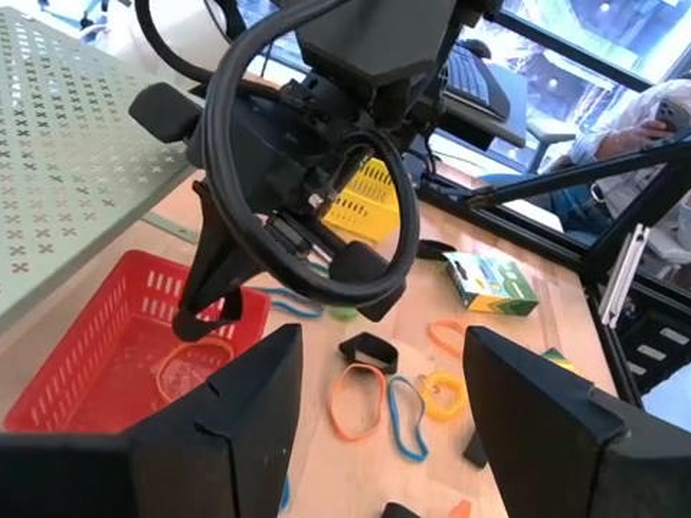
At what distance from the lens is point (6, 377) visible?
0.301m

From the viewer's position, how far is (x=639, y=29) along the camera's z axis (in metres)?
2.982

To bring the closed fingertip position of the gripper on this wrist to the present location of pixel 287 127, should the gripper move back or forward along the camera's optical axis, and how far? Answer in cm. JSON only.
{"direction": "forward", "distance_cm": 13.4}

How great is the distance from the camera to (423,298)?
53.8 centimetres

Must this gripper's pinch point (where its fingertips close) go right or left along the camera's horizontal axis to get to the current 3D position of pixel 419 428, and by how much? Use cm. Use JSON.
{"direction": "right", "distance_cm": 5.5}

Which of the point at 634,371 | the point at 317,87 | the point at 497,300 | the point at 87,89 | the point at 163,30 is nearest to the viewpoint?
the point at 317,87

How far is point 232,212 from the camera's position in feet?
0.411

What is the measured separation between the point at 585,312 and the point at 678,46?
3202 mm

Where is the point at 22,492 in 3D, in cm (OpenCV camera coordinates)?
(-2.6, 1.9, 3.6)

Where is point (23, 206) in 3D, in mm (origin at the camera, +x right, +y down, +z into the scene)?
(-158, -26, 224)

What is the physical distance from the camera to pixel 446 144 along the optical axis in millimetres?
951

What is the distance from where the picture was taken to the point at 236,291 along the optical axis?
0.319 meters

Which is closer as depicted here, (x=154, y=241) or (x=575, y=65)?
(x=154, y=241)

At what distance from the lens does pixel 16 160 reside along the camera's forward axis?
0.806ft

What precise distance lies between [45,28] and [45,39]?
0.075 feet

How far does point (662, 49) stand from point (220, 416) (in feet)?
12.517

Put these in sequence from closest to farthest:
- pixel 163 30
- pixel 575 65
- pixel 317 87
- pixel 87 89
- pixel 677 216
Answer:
pixel 317 87 < pixel 87 89 < pixel 163 30 < pixel 677 216 < pixel 575 65

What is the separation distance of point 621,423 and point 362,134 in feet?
0.685

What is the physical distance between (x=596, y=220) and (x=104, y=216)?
1.372 metres

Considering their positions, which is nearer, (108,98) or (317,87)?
(317,87)

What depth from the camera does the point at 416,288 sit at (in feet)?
1.790

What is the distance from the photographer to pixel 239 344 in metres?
0.372

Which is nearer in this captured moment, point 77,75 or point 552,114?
point 77,75

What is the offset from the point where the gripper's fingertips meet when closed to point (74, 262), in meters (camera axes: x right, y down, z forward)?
(-0.136, -0.019, 0.107)

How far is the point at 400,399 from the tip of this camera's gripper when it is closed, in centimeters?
32.6

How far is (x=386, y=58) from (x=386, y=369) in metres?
0.294

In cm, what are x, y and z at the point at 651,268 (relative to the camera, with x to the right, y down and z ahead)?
(81.5, 2.5, 124.7)
